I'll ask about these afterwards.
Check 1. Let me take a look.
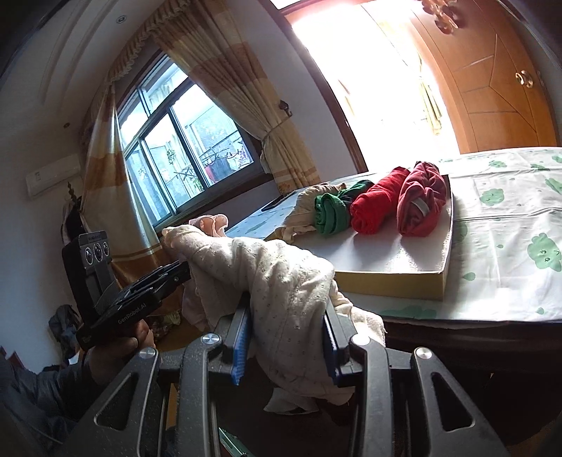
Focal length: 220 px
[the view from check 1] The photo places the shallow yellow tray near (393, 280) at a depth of 16.9 cm.
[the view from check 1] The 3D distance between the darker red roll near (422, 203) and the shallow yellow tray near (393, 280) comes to 11.9 cm.
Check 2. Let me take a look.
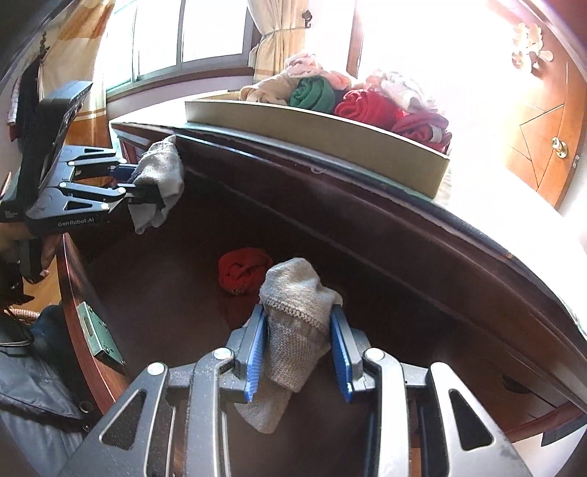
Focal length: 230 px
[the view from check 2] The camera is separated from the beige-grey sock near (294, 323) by 9.8 cm.
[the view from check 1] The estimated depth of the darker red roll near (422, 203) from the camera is 22.2 cm.
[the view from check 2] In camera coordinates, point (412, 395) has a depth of 6.3 cm.
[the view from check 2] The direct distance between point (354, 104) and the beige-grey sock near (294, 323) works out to 23.8 cm.
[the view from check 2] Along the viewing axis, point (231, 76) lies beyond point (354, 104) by 82.0 cm.
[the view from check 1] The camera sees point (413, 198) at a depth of 22.7 cm.
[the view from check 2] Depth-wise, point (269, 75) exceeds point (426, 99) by 80.6 cm.
